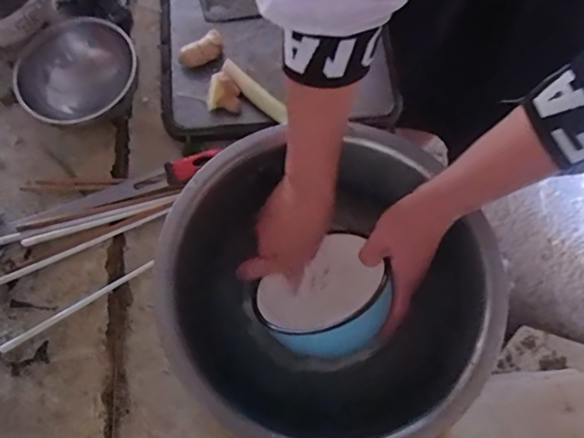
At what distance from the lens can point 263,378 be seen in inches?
19.97

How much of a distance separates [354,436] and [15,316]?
386 mm

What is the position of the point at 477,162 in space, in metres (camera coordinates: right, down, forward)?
(0.159, -0.049, 0.428)

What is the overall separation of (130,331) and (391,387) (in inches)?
11.23

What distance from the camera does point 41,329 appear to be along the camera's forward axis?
53.7 cm

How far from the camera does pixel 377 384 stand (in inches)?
19.08

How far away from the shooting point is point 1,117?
2.038 feet

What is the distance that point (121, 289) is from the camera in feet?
1.820

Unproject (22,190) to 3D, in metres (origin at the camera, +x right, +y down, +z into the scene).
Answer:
(-0.321, -0.034, 0.577)

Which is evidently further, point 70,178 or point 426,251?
point 70,178

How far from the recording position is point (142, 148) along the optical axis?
0.621 m

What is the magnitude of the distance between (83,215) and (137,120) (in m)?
0.144

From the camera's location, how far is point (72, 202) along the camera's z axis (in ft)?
1.894

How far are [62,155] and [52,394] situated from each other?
0.285m

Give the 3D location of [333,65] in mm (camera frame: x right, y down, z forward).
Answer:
(32, -118, 381)

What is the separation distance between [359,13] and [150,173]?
0.343 meters

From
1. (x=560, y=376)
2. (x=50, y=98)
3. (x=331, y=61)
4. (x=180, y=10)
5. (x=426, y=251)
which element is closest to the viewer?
(x=331, y=61)

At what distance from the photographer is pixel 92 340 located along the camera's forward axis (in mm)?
533

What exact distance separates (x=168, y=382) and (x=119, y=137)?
308mm

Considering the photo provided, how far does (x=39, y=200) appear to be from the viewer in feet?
1.891

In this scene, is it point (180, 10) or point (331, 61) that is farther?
point (180, 10)

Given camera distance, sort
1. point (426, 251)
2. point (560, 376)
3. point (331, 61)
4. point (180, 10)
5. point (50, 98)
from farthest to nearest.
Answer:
point (560, 376) > point (180, 10) > point (50, 98) > point (426, 251) > point (331, 61)
